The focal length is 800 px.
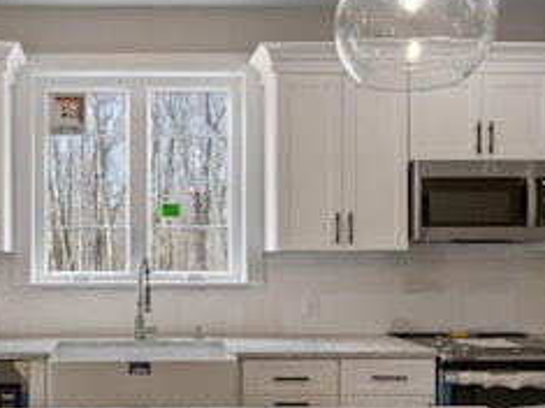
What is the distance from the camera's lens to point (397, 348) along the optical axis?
380cm

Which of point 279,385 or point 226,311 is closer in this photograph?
point 279,385

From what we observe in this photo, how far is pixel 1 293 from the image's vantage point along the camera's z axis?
407cm

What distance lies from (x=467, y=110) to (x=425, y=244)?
737mm

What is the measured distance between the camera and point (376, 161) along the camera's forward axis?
4112 mm

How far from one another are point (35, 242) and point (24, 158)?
45 centimetres

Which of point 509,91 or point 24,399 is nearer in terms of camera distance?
point 24,399

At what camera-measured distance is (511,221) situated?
166 inches

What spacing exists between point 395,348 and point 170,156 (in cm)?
155

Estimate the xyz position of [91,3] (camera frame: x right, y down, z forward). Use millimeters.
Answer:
(-958, -1047, 4230)

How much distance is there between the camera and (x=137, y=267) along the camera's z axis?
4265 mm

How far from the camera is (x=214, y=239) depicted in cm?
437

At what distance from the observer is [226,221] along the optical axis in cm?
438

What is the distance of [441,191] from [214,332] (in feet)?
4.39

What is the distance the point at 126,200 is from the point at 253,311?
0.91 metres

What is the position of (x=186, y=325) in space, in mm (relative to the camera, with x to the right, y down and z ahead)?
(-462, 651, 4239)

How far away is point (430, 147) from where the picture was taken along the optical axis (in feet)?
13.7

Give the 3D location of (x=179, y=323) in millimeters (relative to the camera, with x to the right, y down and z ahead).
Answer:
(-498, 639, 4234)

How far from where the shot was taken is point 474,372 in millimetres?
3725

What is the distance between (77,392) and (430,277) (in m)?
2.04
